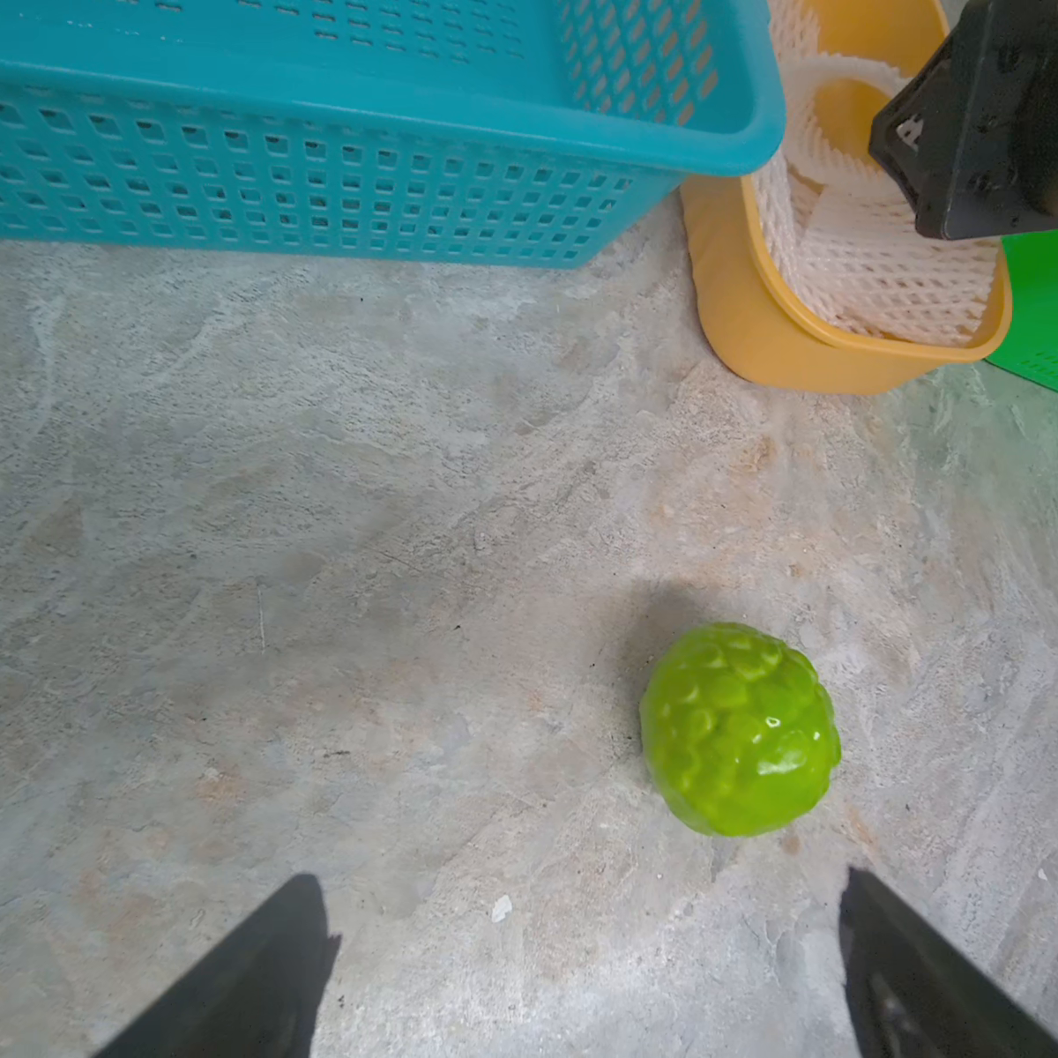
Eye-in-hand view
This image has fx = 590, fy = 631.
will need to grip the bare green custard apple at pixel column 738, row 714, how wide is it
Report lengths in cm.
Close to 6.9 cm.

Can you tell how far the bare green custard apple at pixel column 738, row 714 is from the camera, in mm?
Its depth is about 203 mm.

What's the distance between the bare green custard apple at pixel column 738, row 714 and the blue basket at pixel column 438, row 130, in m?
About 0.189 m.

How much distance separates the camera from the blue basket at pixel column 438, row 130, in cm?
The camera is 16.1 cm from the blue basket at pixel column 438, row 130.

